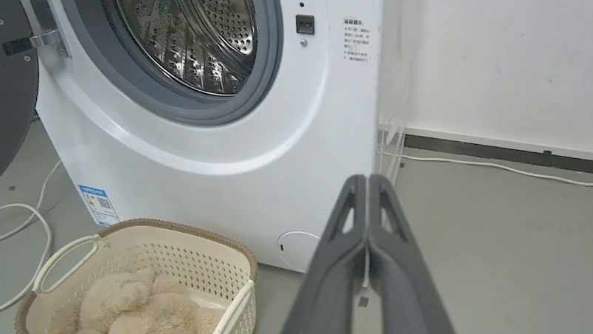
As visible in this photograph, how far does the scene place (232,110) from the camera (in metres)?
0.551

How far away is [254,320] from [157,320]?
140 mm

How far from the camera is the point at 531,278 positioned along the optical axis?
64.1 cm

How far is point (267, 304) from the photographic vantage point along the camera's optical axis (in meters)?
0.666

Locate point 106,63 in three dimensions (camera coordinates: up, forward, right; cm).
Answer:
(15.6, 59.5, -28.3)

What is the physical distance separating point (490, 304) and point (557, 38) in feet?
1.999

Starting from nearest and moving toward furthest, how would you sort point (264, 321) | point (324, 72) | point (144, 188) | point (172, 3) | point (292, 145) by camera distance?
point (324, 72) < point (292, 145) < point (172, 3) < point (264, 321) < point (144, 188)

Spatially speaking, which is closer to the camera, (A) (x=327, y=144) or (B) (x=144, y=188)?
(A) (x=327, y=144)

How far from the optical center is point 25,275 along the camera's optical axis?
0.797m

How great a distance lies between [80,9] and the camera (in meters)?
0.560

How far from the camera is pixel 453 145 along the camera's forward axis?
3.180ft

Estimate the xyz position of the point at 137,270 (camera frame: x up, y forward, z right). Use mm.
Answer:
(-184, 704, -281)

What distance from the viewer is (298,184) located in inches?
21.89

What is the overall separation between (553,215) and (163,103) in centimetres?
85.0

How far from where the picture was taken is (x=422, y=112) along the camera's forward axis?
0.961 meters

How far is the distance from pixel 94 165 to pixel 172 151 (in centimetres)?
17.9

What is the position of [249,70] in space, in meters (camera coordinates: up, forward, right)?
(0.139, 0.539, -0.065)

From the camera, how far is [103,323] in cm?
57.5

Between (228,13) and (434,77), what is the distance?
58.0cm

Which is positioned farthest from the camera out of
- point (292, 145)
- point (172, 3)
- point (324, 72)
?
point (172, 3)

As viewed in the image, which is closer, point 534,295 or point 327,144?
point 327,144

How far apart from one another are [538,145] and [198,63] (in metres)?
0.847
